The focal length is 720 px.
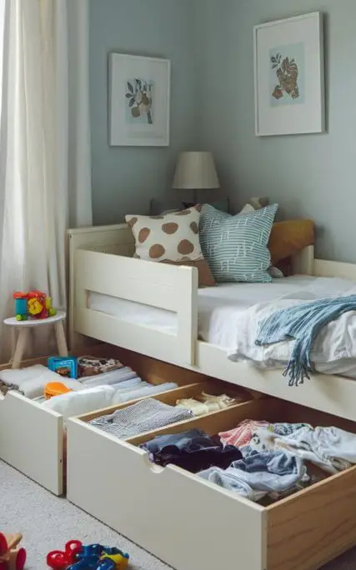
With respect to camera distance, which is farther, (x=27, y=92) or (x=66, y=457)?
(x=27, y=92)

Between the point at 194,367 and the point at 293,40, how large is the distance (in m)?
1.64

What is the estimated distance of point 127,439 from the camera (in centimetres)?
219

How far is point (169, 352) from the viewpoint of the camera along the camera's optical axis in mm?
2749

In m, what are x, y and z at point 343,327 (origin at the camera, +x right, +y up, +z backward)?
(0.49, -0.12, -2.15)

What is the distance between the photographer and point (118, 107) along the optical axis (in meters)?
3.49

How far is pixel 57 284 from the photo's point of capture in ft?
10.7

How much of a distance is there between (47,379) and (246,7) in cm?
207

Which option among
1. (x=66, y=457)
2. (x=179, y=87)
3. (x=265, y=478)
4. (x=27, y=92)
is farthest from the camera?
(x=179, y=87)

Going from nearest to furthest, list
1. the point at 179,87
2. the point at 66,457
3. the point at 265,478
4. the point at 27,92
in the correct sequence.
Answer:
1. the point at 265,478
2. the point at 66,457
3. the point at 27,92
4. the point at 179,87

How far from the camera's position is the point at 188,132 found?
152 inches

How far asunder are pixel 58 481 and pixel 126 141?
5.90 feet

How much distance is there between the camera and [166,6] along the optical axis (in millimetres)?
3651

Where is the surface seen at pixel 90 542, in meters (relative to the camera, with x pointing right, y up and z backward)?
(-0.25, -0.73, -2.11)

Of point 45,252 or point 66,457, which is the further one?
point 45,252

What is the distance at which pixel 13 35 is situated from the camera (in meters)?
3.03

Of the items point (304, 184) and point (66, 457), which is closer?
point (66, 457)

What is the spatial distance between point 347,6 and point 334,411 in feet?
6.01

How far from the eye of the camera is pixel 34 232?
125 inches

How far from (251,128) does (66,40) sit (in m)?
1.02

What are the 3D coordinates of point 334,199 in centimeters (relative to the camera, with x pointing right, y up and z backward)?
(72, 39, -325)

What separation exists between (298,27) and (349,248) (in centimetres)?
105

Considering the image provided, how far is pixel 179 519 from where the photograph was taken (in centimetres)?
193
